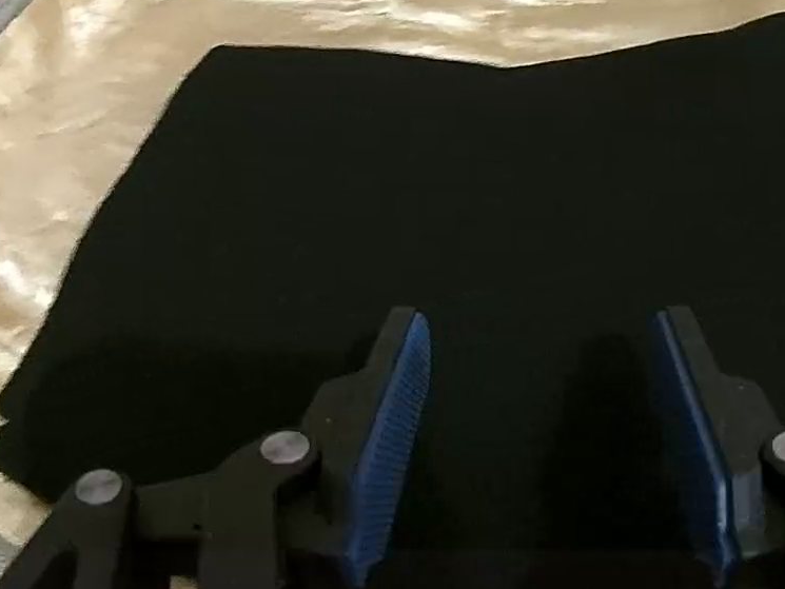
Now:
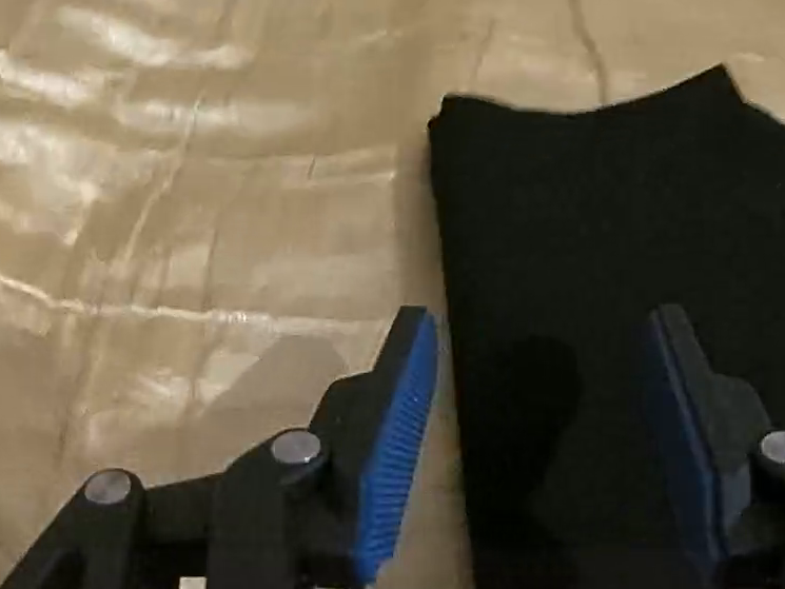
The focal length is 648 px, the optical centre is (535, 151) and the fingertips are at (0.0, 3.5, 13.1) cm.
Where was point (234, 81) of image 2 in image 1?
[601, 13]
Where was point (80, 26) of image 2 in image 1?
out of view
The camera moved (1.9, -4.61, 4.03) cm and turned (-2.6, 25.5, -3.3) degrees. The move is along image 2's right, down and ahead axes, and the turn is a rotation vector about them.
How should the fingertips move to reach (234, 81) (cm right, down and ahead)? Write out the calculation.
Same point in image 1: (601, 13)
Lens distortion: noticeable, but triangulation still works here
With the camera's turn undone = (601, 13) rotated by (2.6, -25.5, 3.3) degrees = (312, -31)
Disparity in y = -31 − 81 = -112 px
Pixels from centre = -31 − 151 = -182 px
Depth = (focal length × move down − pixels from centre × move ahead) ÷ disparity = (648 × (-4.61) − (-182) × 4.03) ÷ (-112) = (-2987.28 − (-733.46)) ÷ (-112) = -2253.82 ÷ (-112) = 20.1 cm
Right of the camera ≈ -10.1 cm
Down from the camera ≈ -2.4 cm
Offset = (right, down, depth) − fingertips = (-10.1, -2.4, 20.1) − (0.0, 3.5, 13.1) = (-10.1, -5.9, 7.0) cm
Between the fingers? no
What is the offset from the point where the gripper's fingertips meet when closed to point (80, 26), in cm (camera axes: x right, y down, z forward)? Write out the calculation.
Same point in image 1: out of view, so can't triangulate
Depth by eye ≈ 18.3 cm
Right of the camera ≈ -15.9 cm
Down from the camera ≈ -4.4 cm
Offset = (right, down, depth) − fingertips = (-15.9, -4.4, 18.3) − (0.0, 3.5, 13.1) = (-15.9, -7.9, 5.2) cm
Between the fingers? no
